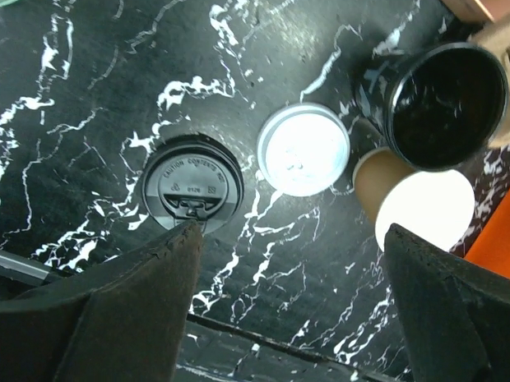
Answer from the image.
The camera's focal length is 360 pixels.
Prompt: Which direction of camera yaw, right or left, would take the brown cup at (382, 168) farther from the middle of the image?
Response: Left

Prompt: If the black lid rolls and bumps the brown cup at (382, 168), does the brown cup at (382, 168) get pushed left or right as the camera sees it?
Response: Right

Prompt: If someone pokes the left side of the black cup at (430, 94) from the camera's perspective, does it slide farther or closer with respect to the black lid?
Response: Farther

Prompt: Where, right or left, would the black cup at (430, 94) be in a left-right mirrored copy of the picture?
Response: Left

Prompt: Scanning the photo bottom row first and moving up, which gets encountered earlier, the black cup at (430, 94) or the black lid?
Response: The black lid

